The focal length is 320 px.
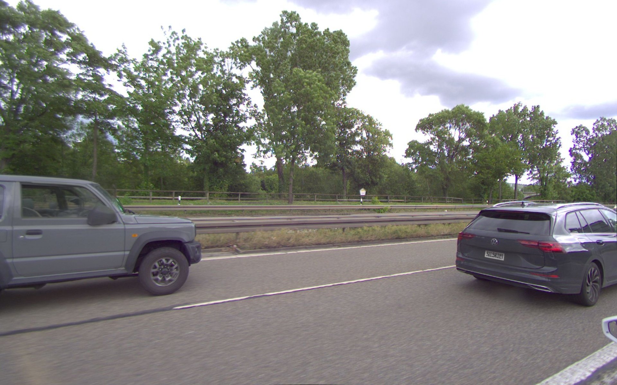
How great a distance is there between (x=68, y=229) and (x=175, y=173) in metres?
29.9

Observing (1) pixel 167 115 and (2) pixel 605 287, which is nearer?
(2) pixel 605 287

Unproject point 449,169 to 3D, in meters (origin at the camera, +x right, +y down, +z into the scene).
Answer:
(20.95, -3.72, 47.90)

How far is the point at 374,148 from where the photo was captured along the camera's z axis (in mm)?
36645

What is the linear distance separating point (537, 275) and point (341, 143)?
3545 cm

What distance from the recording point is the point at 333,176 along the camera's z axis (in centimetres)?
4704

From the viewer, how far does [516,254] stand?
12.7ft

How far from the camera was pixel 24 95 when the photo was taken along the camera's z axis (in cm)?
2139

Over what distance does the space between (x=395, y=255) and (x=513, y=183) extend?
6671 cm

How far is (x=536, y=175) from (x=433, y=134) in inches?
1673

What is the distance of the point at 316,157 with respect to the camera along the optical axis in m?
35.7

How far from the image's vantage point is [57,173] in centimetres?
2665

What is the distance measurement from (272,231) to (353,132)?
32.6m

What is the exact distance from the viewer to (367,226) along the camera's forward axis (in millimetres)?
10951

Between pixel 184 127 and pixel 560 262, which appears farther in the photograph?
pixel 184 127

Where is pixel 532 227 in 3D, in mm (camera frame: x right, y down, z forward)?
(2899, 411, 4143)

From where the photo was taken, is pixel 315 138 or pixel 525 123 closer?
pixel 315 138

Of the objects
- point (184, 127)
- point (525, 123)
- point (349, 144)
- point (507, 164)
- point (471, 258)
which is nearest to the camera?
point (471, 258)

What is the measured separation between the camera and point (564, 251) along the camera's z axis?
13.6 feet

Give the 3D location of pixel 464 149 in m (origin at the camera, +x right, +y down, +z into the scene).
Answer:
(24.17, -6.94, 49.92)

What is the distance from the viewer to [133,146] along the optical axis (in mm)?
25720

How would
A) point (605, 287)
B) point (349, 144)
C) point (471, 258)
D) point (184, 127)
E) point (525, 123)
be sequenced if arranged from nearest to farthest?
point (471, 258) < point (605, 287) < point (184, 127) < point (349, 144) < point (525, 123)

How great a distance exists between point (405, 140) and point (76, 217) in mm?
54221
